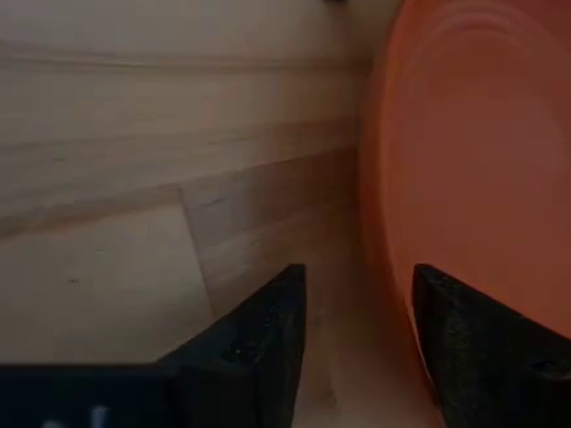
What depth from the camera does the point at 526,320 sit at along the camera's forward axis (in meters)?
0.069

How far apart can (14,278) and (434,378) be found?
84 millimetres

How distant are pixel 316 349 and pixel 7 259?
71mm

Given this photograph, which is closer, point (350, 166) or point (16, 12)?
point (16, 12)

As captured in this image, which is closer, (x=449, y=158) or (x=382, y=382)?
(x=382, y=382)

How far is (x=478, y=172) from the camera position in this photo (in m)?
0.149

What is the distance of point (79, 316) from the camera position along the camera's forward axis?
8.5 centimetres

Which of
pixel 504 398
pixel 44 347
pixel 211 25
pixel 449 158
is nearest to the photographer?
pixel 504 398

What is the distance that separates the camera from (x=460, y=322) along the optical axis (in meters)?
0.073

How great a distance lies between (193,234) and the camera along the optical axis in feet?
0.315

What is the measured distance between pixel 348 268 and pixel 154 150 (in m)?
0.060

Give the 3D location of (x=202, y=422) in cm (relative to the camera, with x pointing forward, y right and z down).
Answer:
(4.0, -0.8, 1.9)

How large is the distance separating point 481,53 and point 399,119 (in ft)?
0.179

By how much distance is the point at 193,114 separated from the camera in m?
0.098

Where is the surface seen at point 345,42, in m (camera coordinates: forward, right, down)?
(0.124, 0.018, -0.051)

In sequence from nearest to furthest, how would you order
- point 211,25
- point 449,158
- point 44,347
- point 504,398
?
point 504,398
point 44,347
point 211,25
point 449,158

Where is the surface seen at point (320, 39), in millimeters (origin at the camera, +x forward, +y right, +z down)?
(118, 10, -50)

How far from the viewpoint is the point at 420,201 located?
0.434ft

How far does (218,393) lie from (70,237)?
0.182 ft

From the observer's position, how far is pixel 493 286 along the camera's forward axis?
0.481ft

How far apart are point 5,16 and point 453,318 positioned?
100mm

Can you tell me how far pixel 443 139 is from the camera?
141mm

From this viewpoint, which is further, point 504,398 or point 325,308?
point 325,308
